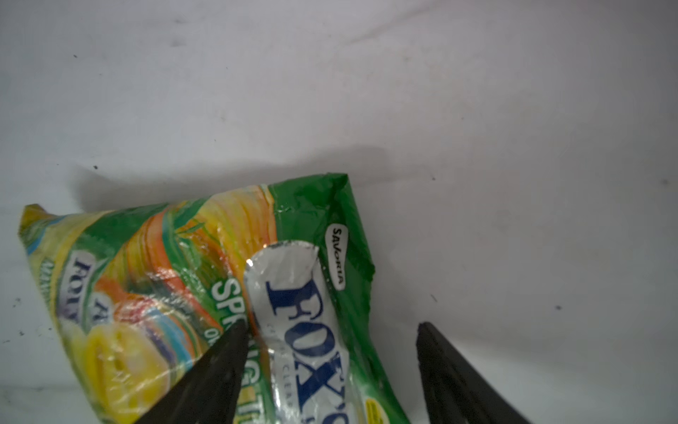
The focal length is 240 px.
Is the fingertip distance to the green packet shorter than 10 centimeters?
Yes
